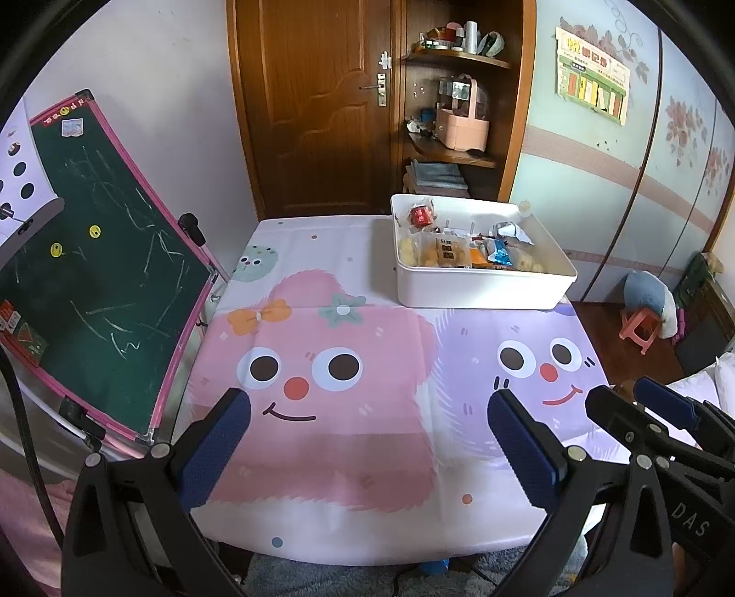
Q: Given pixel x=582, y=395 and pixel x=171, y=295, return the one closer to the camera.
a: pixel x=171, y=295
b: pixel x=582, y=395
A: b
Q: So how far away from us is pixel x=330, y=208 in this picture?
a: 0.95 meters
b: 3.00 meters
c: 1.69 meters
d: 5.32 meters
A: c
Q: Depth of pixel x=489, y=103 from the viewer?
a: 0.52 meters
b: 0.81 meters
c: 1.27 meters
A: b
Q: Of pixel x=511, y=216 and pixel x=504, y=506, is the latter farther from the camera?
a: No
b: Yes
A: a
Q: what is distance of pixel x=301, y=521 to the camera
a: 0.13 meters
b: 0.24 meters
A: b
